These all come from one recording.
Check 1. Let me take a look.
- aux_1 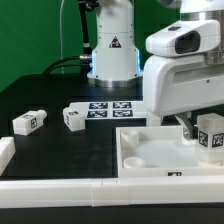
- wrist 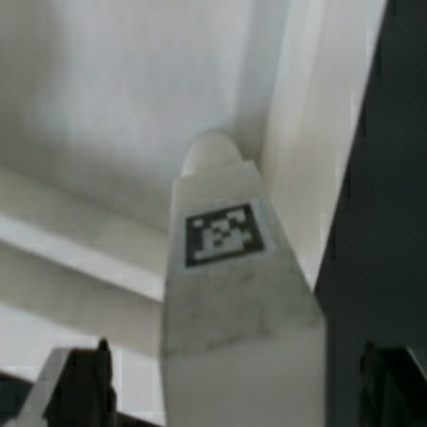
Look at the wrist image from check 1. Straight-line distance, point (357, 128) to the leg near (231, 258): 10 centimeters.
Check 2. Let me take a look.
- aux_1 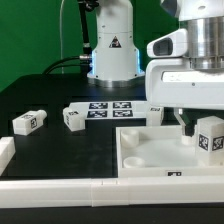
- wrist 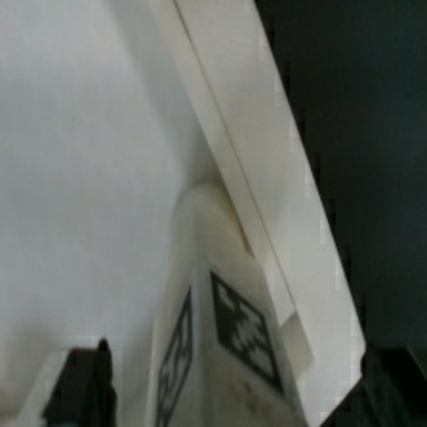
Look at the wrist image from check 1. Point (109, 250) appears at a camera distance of 13 centimeters.
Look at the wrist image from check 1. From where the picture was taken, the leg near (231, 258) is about 7 centimeters away.
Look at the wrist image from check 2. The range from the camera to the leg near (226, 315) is 7 centimeters.
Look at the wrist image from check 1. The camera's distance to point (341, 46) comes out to 11 centimeters.
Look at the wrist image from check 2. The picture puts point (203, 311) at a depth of 7 centimeters.
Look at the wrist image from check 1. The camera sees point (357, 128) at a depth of 15 centimeters.
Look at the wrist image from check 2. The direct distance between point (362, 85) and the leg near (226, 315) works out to 10 centimeters.
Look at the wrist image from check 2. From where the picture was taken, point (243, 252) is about 11 centimeters away.
